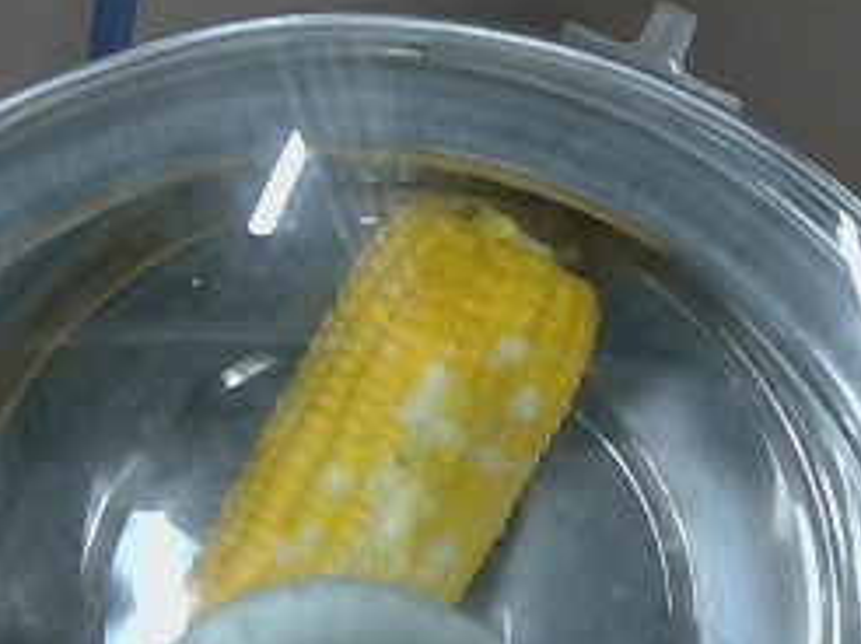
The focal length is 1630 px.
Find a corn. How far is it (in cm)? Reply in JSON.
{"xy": [421, 407], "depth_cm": 30.6}
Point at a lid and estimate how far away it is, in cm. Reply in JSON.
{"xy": [789, 582], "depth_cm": 36.0}
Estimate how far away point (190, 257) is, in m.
0.339
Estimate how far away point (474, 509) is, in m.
0.313
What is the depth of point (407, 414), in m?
0.306
